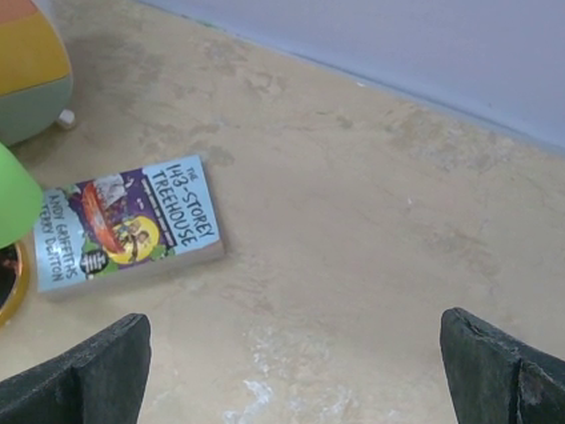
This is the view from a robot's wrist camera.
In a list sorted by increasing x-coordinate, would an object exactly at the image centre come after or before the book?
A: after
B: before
A: after
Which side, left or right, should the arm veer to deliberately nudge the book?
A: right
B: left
B: left
